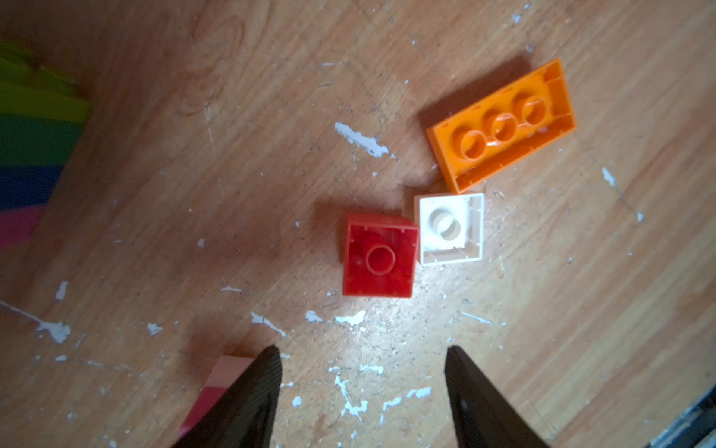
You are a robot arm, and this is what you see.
Q1. To move the pink brick at 228,372 away from the middle of the image, do I slide it left or right?
A1. left

Q2. Swiping the pink brick at 228,372 toward the gripper: left or right, from the camera's view?
A2. right

Q3. In a list sorted by decreasing x-coordinate, would an object exactly at the image centre come after or before the orange brick at 502,124?
A3. after

Q4. Coming at the white brick at 450,228 from the side opposite the gripper: is that from the right or left in the image?
A4. right

Q5. To shove the orange brick at 502,124 toward the middle of the image, which side of it do you press on, left or right?
A5. right

Q6. After mirroring the image left-to-right, which would appear higher, the pink brick at 228,372 or the red brick at 379,256?
A6. the red brick

